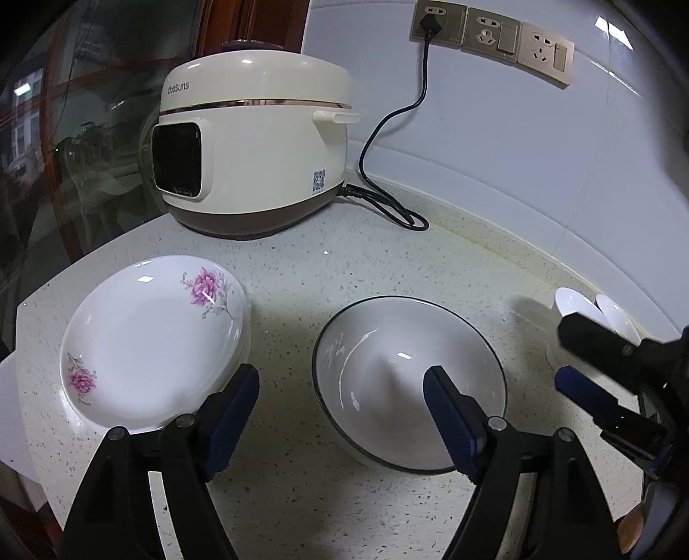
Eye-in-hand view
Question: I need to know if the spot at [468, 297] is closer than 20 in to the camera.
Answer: Yes

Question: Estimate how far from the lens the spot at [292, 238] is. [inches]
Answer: 12.3 in

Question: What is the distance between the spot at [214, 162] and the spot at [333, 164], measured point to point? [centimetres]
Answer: 15.4 cm

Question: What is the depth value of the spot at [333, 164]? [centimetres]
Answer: 31.0 cm

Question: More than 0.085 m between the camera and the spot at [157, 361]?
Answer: Yes

